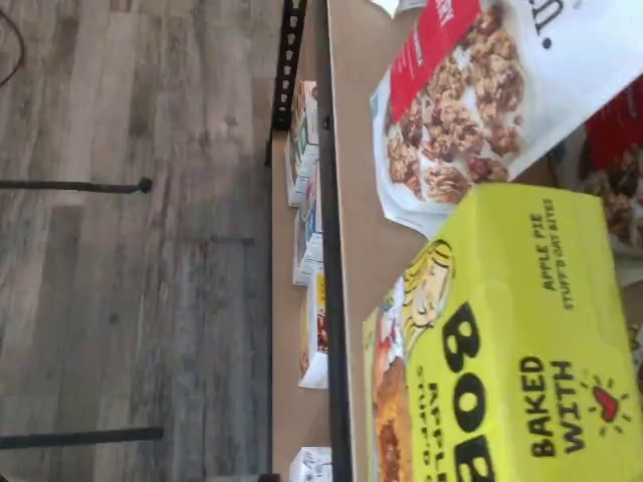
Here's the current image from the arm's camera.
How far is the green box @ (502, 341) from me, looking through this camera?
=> 181 millimeters
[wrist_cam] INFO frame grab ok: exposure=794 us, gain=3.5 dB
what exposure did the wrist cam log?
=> The logged exposure was 794 us.
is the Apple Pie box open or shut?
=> looks shut
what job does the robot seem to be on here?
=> Looks like picking or stocking packaged food on a shelf.
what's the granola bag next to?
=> It's next to the yellow-green box of oat bites.
